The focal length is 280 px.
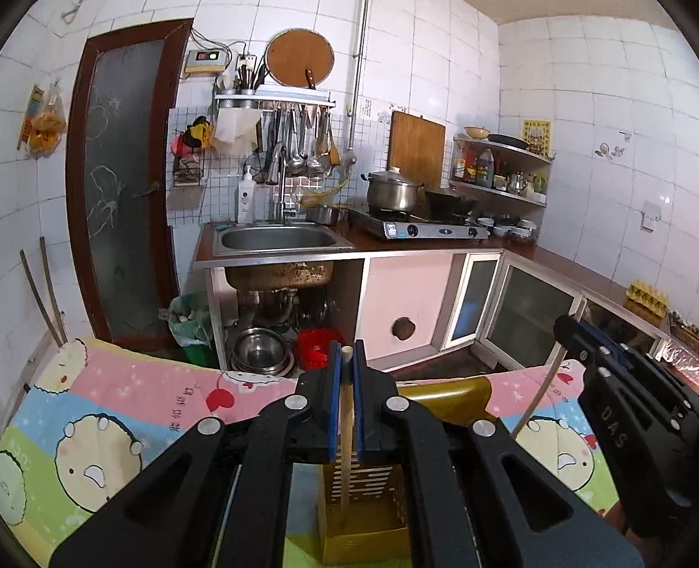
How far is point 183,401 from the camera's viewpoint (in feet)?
0.967

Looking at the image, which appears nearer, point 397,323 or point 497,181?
point 397,323

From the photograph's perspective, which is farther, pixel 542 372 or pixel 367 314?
pixel 367 314

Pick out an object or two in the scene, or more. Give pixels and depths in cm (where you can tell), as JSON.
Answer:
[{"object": "steel pot", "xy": [393, 190], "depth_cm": 118.5}, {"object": "cartoon-print cloth", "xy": [98, 427]}, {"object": "sink", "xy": [278, 240], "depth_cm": 107.4}, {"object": "pale wooden chopstick", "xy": [347, 427]}, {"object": "golden slotted utensil holder", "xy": [373, 494], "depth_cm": 20.1}, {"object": "gas stove", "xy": [418, 228], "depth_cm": 117.7}]

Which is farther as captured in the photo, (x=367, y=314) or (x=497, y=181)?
(x=497, y=181)

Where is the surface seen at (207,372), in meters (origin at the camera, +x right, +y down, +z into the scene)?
(-0.207, 0.130, 0.355)

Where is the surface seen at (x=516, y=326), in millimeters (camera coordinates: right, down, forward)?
(966, 248, 1396)

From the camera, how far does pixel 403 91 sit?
137.3 cm

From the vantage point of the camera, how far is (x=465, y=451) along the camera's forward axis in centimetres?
6.3

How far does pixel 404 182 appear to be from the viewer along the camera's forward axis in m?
1.175

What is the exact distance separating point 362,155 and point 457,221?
24.89 inches

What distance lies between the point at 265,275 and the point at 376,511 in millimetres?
872

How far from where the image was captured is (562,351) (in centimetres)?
13.3

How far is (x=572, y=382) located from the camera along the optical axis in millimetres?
372

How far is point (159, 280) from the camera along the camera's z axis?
1239 millimetres

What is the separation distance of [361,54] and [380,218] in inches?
38.35

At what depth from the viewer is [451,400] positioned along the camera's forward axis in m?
0.175

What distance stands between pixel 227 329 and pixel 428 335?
109.4 cm
